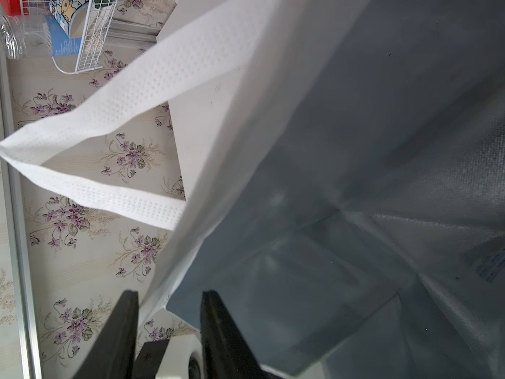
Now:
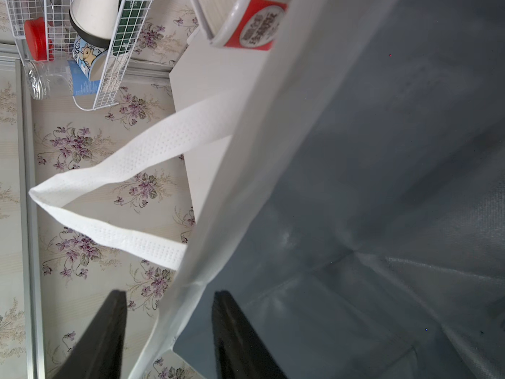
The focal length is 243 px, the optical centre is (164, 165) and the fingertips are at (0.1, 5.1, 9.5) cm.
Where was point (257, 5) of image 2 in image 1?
out of view
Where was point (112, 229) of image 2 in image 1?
[97, 187]
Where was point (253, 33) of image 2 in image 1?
out of view
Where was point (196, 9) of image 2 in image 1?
out of view
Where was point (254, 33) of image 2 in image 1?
out of view
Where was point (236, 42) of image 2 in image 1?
out of view
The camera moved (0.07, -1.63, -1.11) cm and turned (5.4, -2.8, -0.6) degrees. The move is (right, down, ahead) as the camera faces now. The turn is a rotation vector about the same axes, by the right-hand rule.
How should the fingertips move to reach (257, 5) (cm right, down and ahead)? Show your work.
In image 1: out of view, so can't triangulate
Estimated depth ≈ 11.7 cm
Right of the camera ≈ 4.5 cm
Down from the camera ≈ -7.2 cm
Offset = (right, down, depth) - fingertips = (4.5, -7.2, 11.7) - (0.1, 5.1, 9.5) = (4.4, -12.3, 2.2) cm
Between the fingers? no
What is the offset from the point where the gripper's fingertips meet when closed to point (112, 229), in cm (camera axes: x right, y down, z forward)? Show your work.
In image 1: (97, 187)
Lens distortion: small, but non-square pixels can throw off triangulation
Estimated depth ≈ 12.2 cm
Right of the camera ≈ -2.6 cm
Down from the camera ≈ 3.0 cm
Offset = (right, down, depth) - fingertips = (-2.6, 3.0, 12.2) - (0.1, 5.1, 9.5) = (-2.7, -2.1, 2.7) cm
Between the fingers? no
